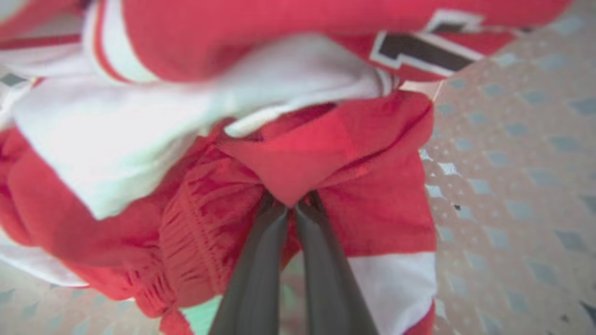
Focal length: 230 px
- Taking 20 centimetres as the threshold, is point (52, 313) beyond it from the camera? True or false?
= false
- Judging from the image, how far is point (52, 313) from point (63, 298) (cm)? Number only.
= 0.8
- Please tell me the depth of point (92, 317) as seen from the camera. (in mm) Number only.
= 110
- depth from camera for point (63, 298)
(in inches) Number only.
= 4.3
